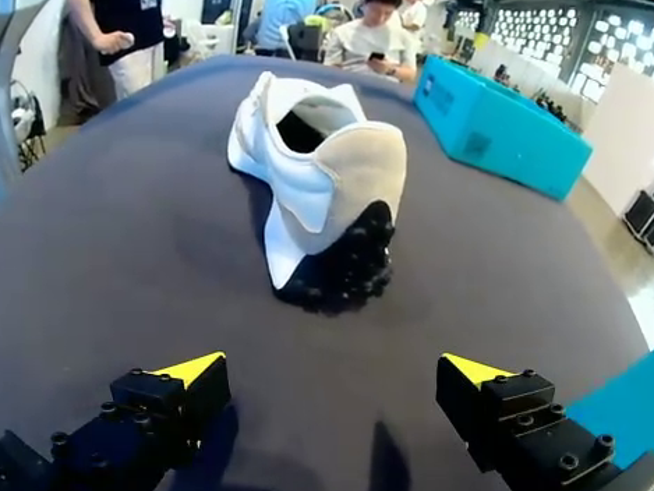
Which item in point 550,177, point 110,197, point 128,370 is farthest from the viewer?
point 550,177

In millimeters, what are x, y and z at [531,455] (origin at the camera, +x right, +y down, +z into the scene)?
(47, 48, 42)

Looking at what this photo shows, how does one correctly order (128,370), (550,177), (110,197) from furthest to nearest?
(550,177) → (110,197) → (128,370)

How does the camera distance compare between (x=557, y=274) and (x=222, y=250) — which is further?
(x=557, y=274)

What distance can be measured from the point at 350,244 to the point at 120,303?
0.544 feet

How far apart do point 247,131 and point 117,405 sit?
25.2cm

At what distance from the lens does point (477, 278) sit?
0.834 feet

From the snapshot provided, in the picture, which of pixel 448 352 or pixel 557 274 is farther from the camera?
pixel 557 274

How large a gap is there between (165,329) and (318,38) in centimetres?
267.4

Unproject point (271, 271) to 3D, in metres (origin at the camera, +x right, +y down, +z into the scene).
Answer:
(-0.040, 0.018, 0.207)

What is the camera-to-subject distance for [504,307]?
0.234 metres

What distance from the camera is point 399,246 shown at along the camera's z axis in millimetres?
264

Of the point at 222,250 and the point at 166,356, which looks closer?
the point at 166,356

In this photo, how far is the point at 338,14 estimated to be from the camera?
2369mm

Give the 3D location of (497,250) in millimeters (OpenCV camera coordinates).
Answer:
(192, 5, 293)

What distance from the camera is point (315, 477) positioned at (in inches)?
4.77

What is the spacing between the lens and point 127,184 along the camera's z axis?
25.8cm

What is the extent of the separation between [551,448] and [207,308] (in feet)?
0.642

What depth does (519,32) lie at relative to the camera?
14.345 ft

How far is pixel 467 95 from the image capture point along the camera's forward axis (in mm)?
392

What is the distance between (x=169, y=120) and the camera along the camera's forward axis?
0.377 meters

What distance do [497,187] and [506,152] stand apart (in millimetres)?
72

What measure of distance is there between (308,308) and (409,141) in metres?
0.371
